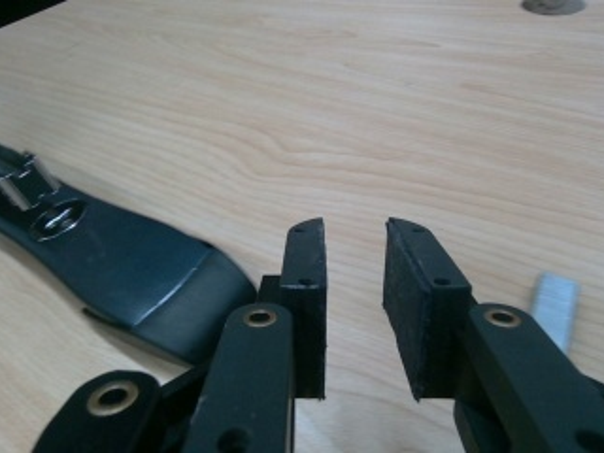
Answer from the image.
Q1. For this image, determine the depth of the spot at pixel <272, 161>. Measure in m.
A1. 0.237 m.

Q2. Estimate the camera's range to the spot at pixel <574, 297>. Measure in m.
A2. 0.142 m.

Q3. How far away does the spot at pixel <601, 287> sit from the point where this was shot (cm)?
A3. 15.2 cm.

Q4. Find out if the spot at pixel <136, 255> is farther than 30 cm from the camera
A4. Nope.

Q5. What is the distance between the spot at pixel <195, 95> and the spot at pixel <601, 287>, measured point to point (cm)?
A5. 27.7 cm.

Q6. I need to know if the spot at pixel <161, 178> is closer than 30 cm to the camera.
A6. Yep.

